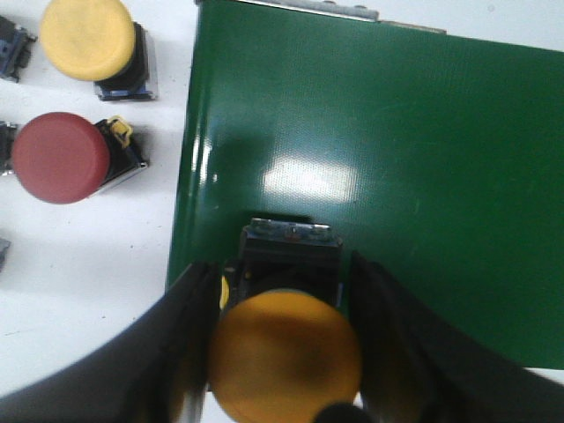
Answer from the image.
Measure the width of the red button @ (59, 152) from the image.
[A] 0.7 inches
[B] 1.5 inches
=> B
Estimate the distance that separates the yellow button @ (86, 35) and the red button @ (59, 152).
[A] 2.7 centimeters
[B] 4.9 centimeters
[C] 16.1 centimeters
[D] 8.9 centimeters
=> B
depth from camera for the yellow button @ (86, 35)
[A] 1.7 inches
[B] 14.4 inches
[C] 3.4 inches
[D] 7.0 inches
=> D
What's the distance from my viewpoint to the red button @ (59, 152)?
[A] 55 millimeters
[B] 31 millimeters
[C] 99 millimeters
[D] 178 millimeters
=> D
